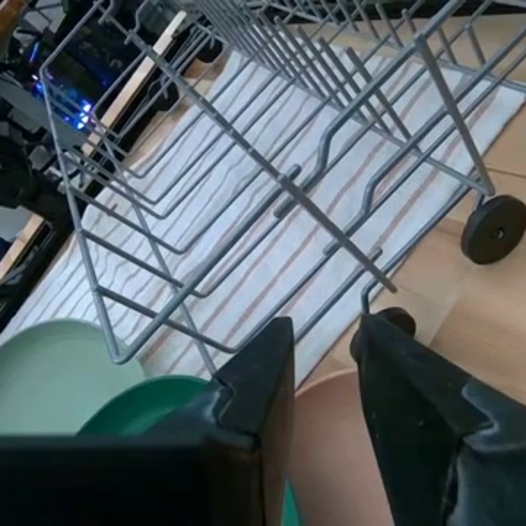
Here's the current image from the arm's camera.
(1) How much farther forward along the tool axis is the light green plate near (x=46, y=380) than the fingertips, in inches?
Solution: about 11.1 in
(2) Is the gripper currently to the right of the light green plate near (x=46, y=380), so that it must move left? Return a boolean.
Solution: true
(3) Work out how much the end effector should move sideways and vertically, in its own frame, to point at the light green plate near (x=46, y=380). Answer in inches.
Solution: left by 9.4 in, down by 8.0 in
